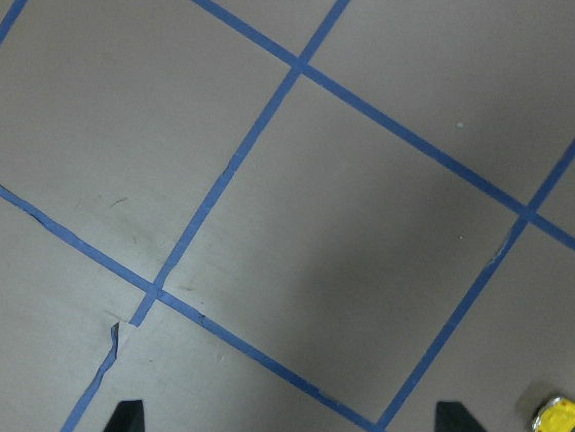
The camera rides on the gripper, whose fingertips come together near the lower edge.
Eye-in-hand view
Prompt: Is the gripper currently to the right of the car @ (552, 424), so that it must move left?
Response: No.

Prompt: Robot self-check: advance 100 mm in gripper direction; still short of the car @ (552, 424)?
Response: Yes.

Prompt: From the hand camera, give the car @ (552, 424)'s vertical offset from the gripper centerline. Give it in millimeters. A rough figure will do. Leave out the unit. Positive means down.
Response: 128

